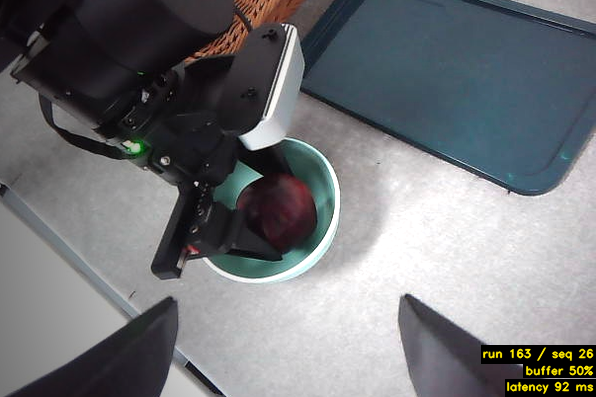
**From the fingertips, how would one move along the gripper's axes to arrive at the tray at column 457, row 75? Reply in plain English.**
Move 0.149 metres to the right, 0.035 metres up and 0.303 metres forward.

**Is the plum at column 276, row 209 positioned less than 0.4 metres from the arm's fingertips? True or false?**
True

